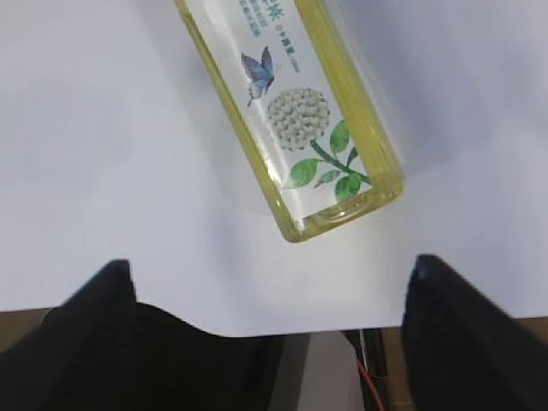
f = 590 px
* **wrist-cam gripper alignment to the bottle at (278,63):** right 0.3 inches, up 0.2 inches
* **forward gap from fingertips along the approach axis to the bottle at (278,63):** 5.4 inches
